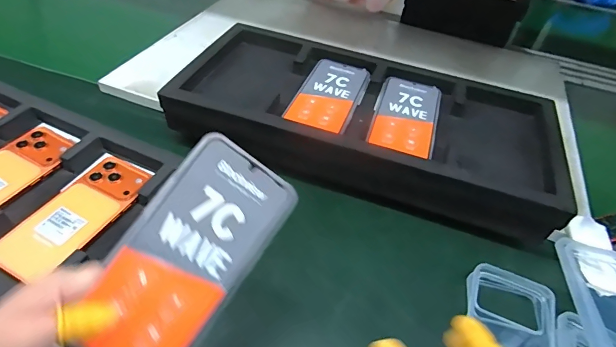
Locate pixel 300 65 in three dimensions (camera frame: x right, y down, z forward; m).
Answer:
(-0.011, -0.158, 0.569)

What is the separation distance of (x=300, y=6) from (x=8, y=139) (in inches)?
24.11

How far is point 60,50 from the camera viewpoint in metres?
1.035

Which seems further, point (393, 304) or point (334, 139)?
point (334, 139)

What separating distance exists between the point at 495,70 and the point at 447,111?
0.331 meters

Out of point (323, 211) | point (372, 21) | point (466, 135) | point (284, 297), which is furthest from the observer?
point (372, 21)

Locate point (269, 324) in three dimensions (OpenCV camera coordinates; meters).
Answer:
(-0.038, 0.149, 0.384)

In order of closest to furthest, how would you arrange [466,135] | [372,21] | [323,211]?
[323,211]
[466,135]
[372,21]

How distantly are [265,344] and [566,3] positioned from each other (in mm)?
1231

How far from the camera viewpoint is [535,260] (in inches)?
17.59

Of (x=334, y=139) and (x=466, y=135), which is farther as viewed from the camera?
(x=466, y=135)

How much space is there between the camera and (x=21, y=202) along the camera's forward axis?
441 millimetres

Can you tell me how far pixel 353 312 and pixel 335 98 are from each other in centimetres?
27.0

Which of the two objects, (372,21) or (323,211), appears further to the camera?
(372,21)

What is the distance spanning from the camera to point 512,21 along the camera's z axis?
0.758 metres

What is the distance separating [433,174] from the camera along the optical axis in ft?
1.384

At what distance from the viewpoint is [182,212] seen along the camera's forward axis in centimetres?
27.1

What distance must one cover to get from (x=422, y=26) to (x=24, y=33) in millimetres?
1009

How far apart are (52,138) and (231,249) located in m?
0.370

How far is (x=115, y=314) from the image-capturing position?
252mm

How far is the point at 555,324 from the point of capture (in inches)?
14.93

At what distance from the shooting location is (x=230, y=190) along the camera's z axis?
27.4cm

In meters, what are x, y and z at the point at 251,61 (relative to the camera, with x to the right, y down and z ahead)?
(-0.086, -0.170, 0.592)
